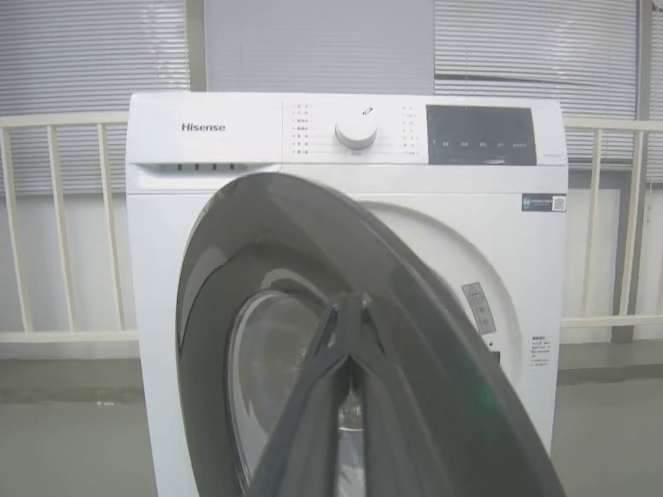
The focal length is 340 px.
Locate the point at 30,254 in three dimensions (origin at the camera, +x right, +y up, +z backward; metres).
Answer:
(-1.026, -0.020, -1.218)

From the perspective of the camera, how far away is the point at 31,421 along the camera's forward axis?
3.614 feet

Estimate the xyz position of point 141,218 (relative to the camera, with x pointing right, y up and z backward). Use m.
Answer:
(-0.243, 0.038, -0.455)

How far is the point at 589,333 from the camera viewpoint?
144.0 cm

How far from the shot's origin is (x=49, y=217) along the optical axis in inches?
47.20

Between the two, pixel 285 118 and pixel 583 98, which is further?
pixel 583 98

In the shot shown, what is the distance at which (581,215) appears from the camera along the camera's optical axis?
4.222 feet

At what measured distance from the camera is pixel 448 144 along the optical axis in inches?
17.62

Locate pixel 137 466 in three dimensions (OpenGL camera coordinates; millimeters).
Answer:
(-497, -563, -913)

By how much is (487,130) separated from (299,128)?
0.833ft

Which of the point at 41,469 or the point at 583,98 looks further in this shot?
the point at 583,98

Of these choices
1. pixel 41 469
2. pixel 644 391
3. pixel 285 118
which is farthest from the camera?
pixel 644 391

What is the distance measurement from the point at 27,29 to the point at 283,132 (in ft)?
4.251

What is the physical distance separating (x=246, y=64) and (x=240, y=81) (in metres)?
0.061

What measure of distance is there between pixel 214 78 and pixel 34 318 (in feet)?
3.446

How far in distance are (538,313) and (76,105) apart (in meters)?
1.450

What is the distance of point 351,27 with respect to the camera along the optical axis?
3.753 ft

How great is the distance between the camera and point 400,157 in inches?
17.62

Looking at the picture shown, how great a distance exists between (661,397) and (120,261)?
1.933m

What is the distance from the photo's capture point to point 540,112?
451mm

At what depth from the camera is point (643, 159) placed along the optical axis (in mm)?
1103

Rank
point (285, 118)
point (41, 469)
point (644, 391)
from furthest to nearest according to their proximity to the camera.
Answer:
point (644, 391)
point (41, 469)
point (285, 118)

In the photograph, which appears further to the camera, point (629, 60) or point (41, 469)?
point (629, 60)
